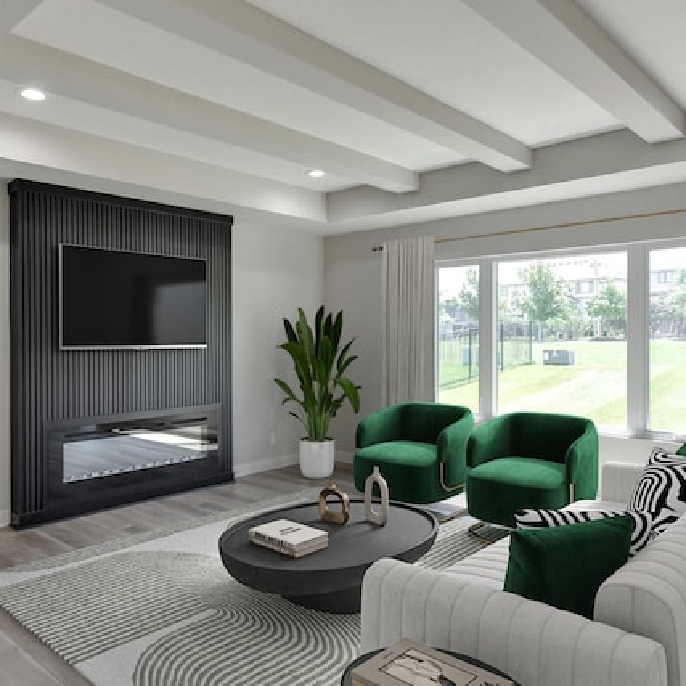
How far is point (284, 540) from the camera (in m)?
2.779
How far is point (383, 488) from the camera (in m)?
3.121
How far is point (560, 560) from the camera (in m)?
1.560
